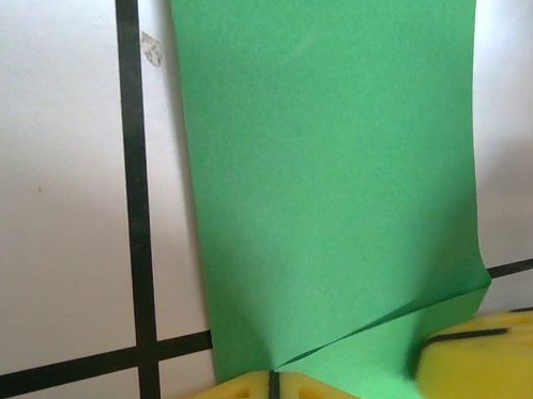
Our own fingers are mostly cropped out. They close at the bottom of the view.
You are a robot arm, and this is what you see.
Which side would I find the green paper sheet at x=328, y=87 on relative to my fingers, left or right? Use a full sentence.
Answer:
From the hand's current position, the green paper sheet at x=328, y=87 is to the right.
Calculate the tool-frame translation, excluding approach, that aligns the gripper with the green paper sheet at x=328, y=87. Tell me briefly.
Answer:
It's 1.3cm right and 6.0cm up.
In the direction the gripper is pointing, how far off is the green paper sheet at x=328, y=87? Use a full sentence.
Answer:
The gripper's remaining advance to be level with the green paper sheet at x=328, y=87 is 3.6cm.
